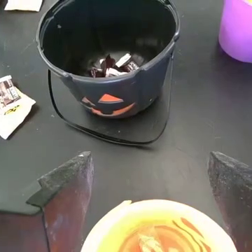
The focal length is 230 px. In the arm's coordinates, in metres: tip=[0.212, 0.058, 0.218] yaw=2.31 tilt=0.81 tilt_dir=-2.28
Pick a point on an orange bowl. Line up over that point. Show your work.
Orange bowl: pixel (151, 228)
Where the gripper would land: (156, 196)
Gap right in the picture ≈ -0.011 m
Gap up in the picture ≈ -0.025 m
Picture right, in the arm's axes = (cos(yaw), sin(yaw)) = (cos(2.31), sin(2.31)) = (-0.674, 0.739)
Picture up, in the arm's axes = (-sin(yaw), cos(yaw)) = (-0.739, -0.674)
Move = gap right × picture right + gap up × picture up = -0.011 × (-0.674, 0.739) + (-0.025) × (-0.739, -0.674) = (0.026, 0.009) m
New position = tip + move = (0.212, 0.058) + (0.026, 0.009) = (0.238, 0.067) m
Distance to move = √(0.026² + 0.009²) = 0.028 m
Lined up already (within 0.02 m)? 0.028 ≥ 0.02, so no
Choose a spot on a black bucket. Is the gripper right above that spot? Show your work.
Black bucket: pixel (108, 56)
Where the gripper would land: (156, 196)
Gap right in the picture ≈ -0.075 m
Gap up in the picture ≈ 0.249 m
Picture right, in the arm's axes = (cos(yaw), sin(yaw)) = (cos(2.31), sin(2.31)) = (-0.674, 0.739)
Picture up, in the arm's axes = (-sin(yaw), cos(yaw)) = (-0.739, -0.674)
Move = gap right × picture right + gap up × picture up = -0.075 × (-0.674, 0.739) + 0.249 × (-0.739, -0.674) = (-0.133, -0.223) m
New position = tip + move = (0.212, 0.058) + (-0.133, -0.223) = (0.079, -0.165) m
Distance to move = √((-0.133)² + (-0.223)²) = 0.260 m
Lined up (within 0.02 m)? 0.260 ≥ 0.02, so no
